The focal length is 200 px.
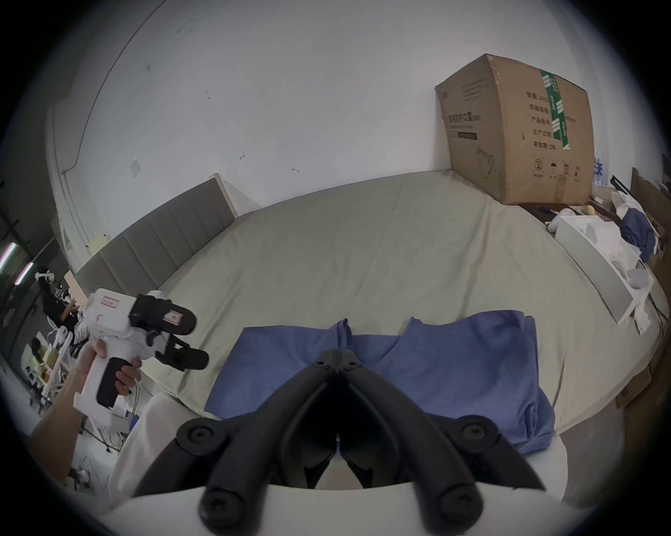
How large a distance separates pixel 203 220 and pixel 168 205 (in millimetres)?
269

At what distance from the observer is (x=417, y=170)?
1.006 m

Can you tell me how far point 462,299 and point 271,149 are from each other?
4.192ft

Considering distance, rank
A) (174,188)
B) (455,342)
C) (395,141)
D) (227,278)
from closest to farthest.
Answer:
(455,342) < (227,278) < (395,141) < (174,188)

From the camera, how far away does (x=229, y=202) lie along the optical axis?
129.5cm

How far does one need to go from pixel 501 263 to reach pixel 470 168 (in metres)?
0.634

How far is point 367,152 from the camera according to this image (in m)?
1.004

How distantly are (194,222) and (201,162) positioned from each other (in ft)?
1.894

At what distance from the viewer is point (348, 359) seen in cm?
9.2

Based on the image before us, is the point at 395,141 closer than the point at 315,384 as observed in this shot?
No

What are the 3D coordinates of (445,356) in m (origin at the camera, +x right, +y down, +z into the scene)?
(0.127, 0.101, 0.192)

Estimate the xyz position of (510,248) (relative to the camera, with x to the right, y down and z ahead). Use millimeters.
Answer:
(377, -43, 317)

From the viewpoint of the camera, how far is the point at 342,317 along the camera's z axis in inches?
12.63

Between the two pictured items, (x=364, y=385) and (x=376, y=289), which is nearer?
(x=364, y=385)

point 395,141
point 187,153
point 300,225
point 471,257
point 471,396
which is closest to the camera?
point 471,396

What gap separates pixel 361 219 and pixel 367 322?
1.316ft

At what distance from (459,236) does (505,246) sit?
116 mm

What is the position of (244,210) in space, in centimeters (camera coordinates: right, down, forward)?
(-68.2, -43.6, 136.5)

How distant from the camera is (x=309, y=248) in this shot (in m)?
0.554

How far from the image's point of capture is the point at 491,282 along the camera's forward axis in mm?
274

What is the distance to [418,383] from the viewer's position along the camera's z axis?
17.7cm

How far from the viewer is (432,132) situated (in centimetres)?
85.1
